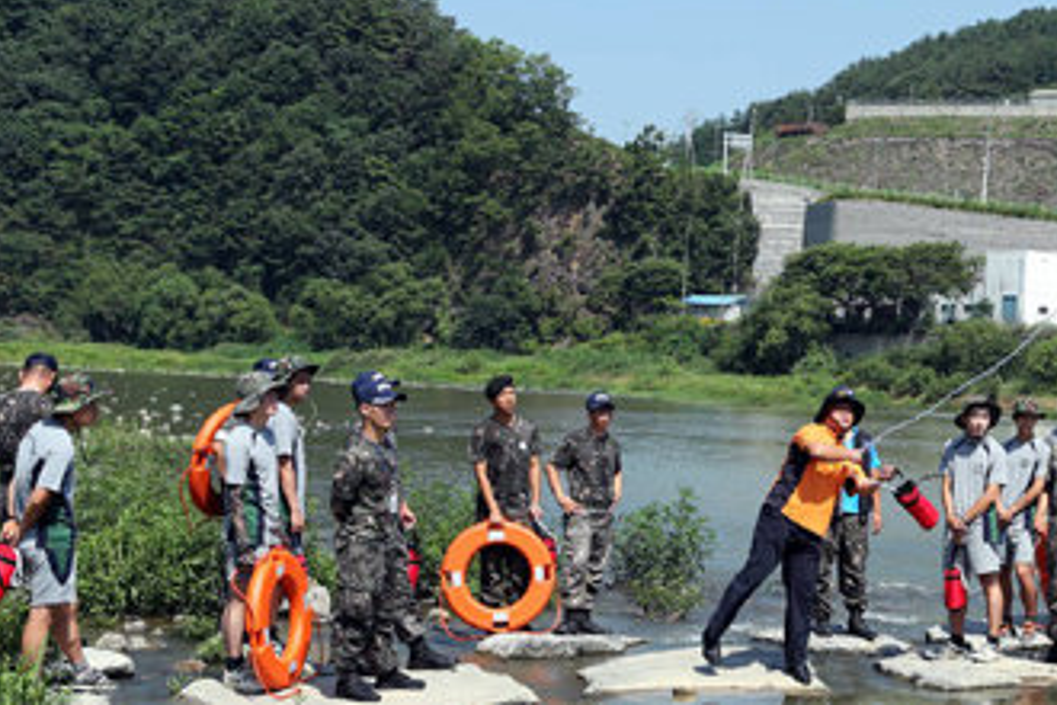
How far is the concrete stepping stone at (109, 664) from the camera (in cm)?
992.6
